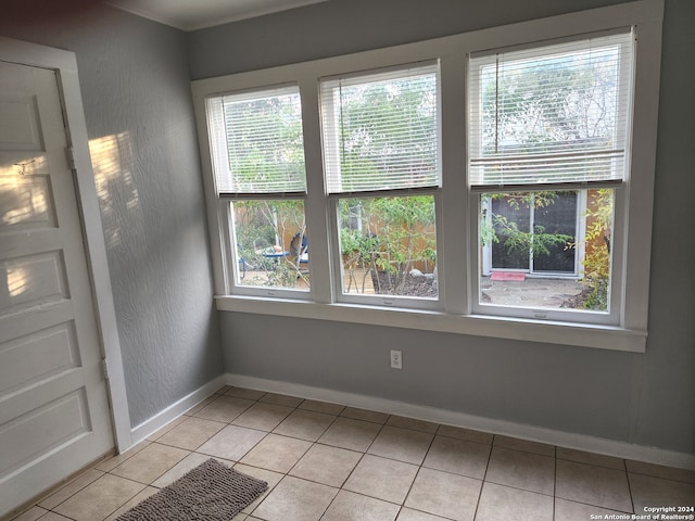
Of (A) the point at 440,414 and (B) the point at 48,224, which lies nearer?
(B) the point at 48,224

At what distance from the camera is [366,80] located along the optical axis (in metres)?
2.60

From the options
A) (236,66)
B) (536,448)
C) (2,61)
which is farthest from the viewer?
(236,66)

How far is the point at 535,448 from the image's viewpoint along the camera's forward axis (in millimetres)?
2457

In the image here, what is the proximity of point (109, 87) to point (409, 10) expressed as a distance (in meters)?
1.66

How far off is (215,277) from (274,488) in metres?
1.53

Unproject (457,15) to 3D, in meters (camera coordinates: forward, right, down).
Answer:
(2.34, 0.55, -1.23)

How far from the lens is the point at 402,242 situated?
2742mm

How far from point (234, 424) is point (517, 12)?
2.75 meters

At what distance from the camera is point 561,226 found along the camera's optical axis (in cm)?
235

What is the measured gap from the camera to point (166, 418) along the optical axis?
2.91 meters

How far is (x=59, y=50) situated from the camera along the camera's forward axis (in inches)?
88.3

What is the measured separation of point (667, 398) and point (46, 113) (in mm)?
3279

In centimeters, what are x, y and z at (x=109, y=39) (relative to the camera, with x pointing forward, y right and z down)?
(251, -129, -119)

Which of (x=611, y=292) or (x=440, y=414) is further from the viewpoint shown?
(x=440, y=414)

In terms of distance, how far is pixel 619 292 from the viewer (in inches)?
89.8

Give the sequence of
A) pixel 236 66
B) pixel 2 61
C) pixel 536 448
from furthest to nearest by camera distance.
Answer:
pixel 236 66, pixel 536 448, pixel 2 61

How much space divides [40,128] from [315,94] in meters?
1.41

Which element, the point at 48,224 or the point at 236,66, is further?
the point at 236,66

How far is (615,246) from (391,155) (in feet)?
4.04

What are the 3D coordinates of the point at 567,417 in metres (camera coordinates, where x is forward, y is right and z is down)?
(2.45, 1.16, 0.83)

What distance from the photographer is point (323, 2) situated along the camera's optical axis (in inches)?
103

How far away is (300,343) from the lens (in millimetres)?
3109
